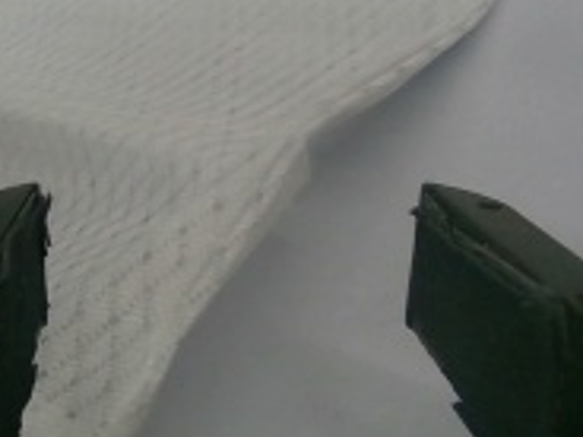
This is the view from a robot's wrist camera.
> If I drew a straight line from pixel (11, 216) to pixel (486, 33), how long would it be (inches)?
5.8 inches
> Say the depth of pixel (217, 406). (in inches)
6.2 inches
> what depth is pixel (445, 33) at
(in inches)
7.6 inches
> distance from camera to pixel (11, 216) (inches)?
3.3 inches
